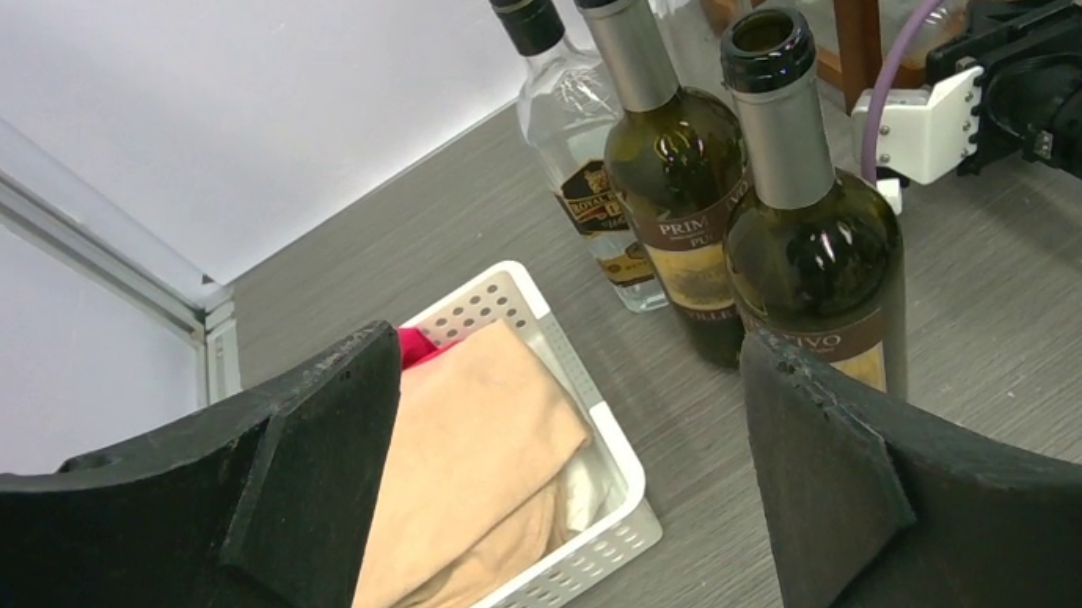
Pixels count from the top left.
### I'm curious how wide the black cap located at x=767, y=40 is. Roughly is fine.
27 millimetres.

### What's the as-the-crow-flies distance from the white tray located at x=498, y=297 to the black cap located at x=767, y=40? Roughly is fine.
328 millimetres.

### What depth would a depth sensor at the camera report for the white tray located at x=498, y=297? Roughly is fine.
499 millimetres.

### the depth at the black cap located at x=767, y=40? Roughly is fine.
209 millimetres.

